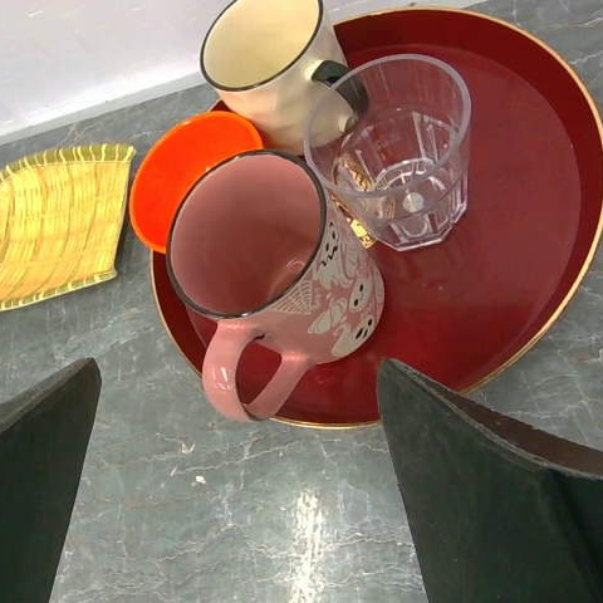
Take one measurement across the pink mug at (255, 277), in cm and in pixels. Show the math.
True size ≈ 12.4 cm
Edges: (194, 185), (314, 364)
Apparent size = √((314 − 194)² + (364 − 185)²) = 216 px
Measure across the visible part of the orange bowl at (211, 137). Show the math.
True size ≈ 10.7 cm
Edges: (133, 226), (237, 114)
Apparent size = √((237 − 133)² + (226 − 114)²) = 153 px
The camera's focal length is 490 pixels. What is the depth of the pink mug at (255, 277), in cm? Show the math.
Distance from the camera = focal length × true size ÷ apparent size = 490 × 12.4 ÷ 216 = 28.1 cm
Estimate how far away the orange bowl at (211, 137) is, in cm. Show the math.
Distance from the camera = focal length × true size ÷ apparent size = 490 × 10.7 ÷ 153 = 34.3 cm
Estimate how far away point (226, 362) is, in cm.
22.3
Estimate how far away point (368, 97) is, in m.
0.282
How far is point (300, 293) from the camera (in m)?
0.218
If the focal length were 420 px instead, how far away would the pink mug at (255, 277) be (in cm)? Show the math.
Distance from the camera = focal length × true size ÷ apparent size = 420 × 12.4 ÷ 216 = 24.1 cm
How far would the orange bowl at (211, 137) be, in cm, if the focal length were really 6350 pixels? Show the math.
Distance from the camera = focal length × true size ÷ apparent size = 6350 × 10.7 ÷ 153 = 444.1 cm
